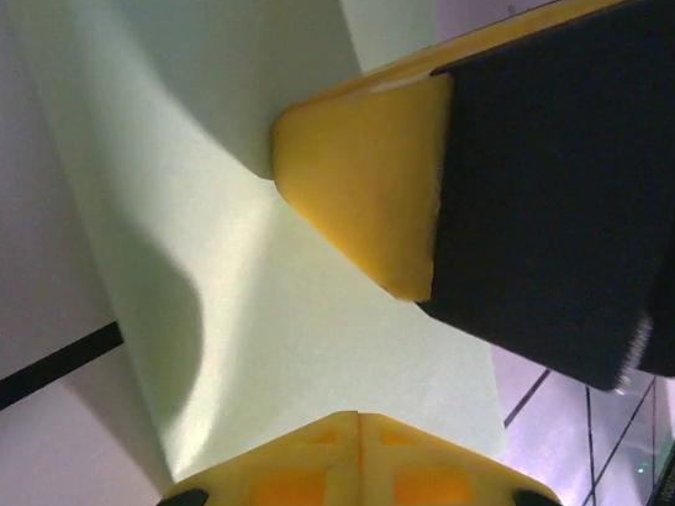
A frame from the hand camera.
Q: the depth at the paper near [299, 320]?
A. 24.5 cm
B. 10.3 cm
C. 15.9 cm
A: B.
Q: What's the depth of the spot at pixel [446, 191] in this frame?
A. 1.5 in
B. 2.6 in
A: B.
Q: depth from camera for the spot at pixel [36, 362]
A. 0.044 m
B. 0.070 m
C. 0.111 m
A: B.
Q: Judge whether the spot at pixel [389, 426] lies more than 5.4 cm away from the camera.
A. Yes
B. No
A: A.
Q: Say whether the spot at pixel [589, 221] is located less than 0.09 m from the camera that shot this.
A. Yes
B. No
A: A.
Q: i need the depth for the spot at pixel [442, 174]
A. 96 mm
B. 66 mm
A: B.
